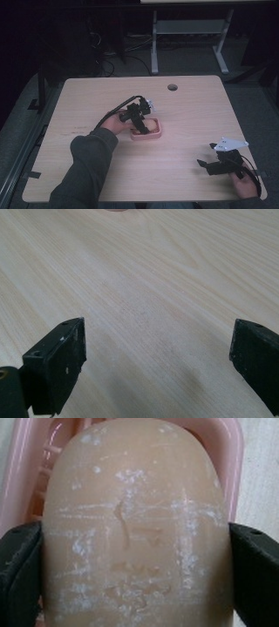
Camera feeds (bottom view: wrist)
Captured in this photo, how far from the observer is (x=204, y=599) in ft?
0.260

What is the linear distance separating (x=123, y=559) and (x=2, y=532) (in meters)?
0.061

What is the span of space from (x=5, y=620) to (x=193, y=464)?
0.062 meters

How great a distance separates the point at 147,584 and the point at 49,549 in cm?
2.8

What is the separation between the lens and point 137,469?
8.1 centimetres

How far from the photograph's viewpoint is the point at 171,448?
3.37 inches

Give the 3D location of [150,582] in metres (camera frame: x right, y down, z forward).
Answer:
(0.002, 0.015, 0.076)

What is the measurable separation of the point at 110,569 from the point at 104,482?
2.3 cm

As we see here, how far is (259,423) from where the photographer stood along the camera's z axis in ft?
0.502

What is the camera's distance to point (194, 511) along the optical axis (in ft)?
0.267

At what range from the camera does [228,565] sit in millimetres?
87

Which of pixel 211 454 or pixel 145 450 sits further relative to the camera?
pixel 211 454

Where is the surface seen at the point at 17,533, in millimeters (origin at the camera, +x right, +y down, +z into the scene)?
(-34, 3, 84)

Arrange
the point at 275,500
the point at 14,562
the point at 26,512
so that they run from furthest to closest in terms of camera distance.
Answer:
the point at 275,500, the point at 26,512, the point at 14,562

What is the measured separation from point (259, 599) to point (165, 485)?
0.037 meters

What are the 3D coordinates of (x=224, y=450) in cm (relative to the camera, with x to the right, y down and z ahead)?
(3.1, -2.7, 11.8)

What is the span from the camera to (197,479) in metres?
0.085

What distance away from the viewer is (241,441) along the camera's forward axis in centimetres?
11.8

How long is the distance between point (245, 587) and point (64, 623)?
49mm

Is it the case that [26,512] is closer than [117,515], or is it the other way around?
[117,515]

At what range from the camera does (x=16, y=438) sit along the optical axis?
0.365ft

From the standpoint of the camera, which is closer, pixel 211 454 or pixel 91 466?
pixel 91 466

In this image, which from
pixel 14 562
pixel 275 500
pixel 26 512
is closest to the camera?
pixel 14 562
